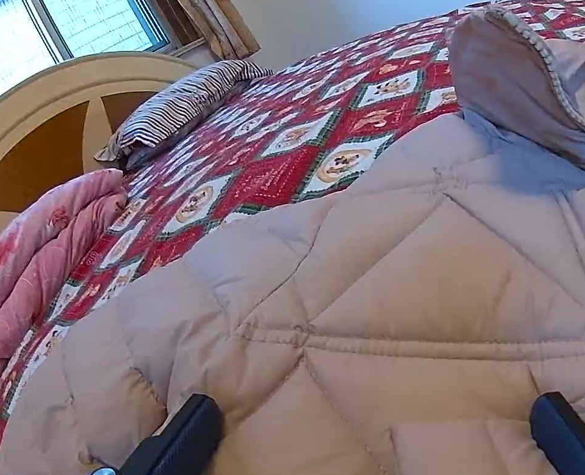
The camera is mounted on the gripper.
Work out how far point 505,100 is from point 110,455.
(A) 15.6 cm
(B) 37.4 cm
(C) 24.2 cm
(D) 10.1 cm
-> (C) 24.2 cm
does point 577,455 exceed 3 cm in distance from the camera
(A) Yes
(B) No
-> (A) Yes
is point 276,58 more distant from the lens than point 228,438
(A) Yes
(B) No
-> (A) Yes
